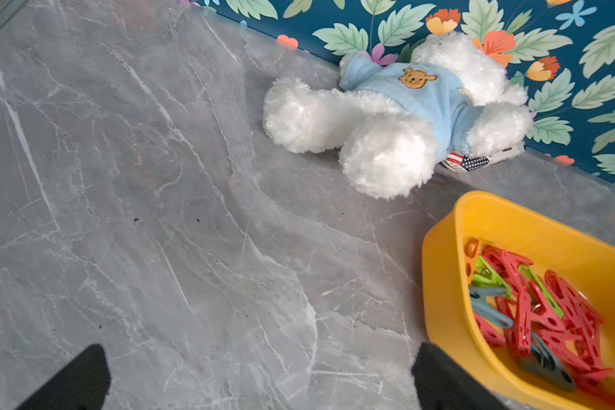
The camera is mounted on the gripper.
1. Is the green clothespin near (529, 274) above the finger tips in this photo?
Yes.
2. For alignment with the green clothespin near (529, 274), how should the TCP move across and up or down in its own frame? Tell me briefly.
Move the gripper 296mm to the right and 162mm down.
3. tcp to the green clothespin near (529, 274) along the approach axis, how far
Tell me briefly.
211mm from the fingertips.
